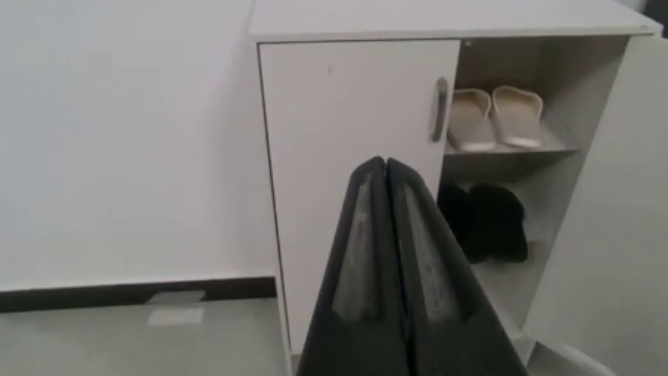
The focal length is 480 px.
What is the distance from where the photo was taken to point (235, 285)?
119.8cm

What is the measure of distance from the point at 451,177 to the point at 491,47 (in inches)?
11.07

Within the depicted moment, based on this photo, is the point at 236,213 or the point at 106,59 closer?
the point at 106,59

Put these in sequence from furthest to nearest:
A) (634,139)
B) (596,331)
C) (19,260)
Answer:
(19,260)
(596,331)
(634,139)

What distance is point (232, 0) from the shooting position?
31.89 inches

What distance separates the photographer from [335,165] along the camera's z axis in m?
0.70

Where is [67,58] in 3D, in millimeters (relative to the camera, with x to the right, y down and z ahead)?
(-461, -225, 841)

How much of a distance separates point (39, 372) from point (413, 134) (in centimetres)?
97.5

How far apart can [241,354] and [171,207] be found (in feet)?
1.22

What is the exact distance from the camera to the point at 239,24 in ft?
2.72

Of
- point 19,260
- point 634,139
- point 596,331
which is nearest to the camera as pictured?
point 634,139

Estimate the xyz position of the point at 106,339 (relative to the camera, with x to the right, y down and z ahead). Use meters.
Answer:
(-0.529, 0.355, 1.122)

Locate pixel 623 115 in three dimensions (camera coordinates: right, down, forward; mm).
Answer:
(421, -105, 681)

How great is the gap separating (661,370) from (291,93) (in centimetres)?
77.5

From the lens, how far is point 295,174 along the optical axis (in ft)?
2.33

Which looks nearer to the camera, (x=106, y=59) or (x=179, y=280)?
(x=106, y=59)

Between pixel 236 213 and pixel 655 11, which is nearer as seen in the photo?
pixel 655 11

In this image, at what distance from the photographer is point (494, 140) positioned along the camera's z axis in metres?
0.76

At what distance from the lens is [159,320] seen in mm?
1165

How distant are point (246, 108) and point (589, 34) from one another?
0.57 metres

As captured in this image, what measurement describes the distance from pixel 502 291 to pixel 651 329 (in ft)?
1.00

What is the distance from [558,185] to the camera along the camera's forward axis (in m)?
0.85

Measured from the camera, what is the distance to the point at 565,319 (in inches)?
35.46
